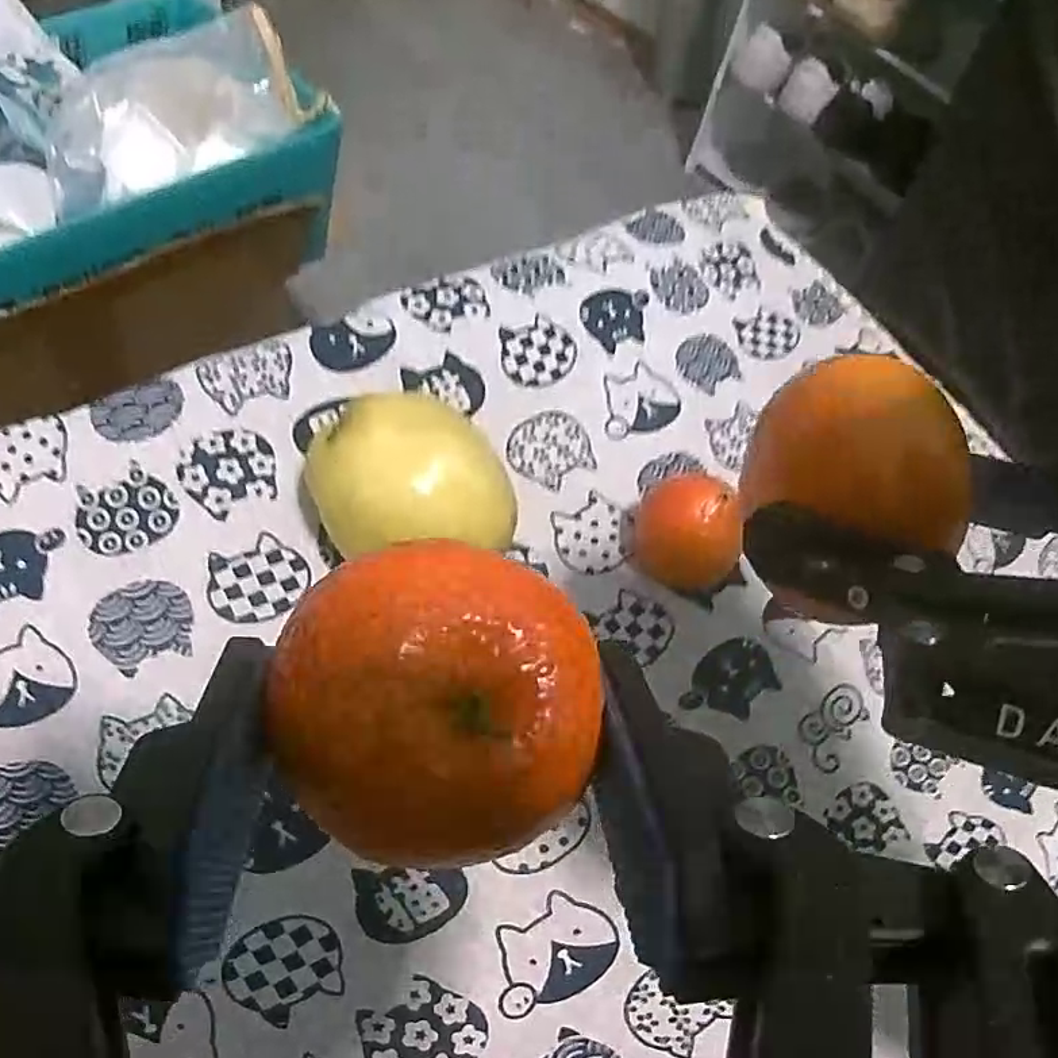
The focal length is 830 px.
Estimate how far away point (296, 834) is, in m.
0.260
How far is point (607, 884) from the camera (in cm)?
26.3
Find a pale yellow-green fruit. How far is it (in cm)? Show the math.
Location: (400, 468)
Opposite edges: (304, 478), (505, 469)
Span in pixels = √((505 - 304)² + (478 - 469)²) = 201 px
Physical span ≈ 7.4 cm
Distance from the camera = focal length · physical span / span in pixels = 830 · 7.4 / 201 = 30.6 cm
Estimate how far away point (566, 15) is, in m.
1.663
